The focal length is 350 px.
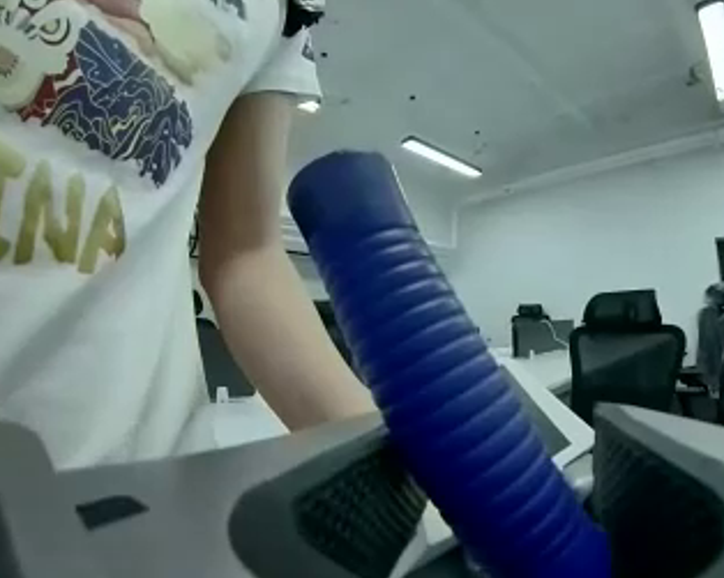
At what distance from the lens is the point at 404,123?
176.68 inches

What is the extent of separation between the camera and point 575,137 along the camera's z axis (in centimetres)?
390.1

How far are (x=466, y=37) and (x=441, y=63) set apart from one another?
0.455m

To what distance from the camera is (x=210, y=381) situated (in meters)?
1.431

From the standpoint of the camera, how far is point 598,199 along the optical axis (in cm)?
377.2

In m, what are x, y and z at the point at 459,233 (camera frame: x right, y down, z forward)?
(1.669, -0.959, 5.921)

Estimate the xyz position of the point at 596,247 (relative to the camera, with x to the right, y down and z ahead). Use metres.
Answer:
(2.998, -0.490, 3.819)

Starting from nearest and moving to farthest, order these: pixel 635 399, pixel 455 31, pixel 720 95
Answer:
1. pixel 635 399
2. pixel 720 95
3. pixel 455 31

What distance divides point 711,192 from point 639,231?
103.3 centimetres

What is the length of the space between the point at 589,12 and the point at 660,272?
3.113 m

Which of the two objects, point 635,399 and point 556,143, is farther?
point 556,143

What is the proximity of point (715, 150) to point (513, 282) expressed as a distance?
342.4 cm

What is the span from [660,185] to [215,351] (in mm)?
4644

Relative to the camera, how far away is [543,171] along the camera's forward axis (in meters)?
4.388

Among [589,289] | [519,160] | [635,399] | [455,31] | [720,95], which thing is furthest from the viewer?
[519,160]

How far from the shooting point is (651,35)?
2.000 metres

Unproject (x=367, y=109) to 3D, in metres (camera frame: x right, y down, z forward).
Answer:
(-0.045, -2.290, 4.281)

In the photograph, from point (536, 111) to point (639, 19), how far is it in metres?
1.796

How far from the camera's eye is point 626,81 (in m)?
2.708

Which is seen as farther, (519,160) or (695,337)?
(519,160)

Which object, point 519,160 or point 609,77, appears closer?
point 609,77

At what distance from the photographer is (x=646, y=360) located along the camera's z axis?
3.627ft

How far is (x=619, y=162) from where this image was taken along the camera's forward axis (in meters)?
3.324
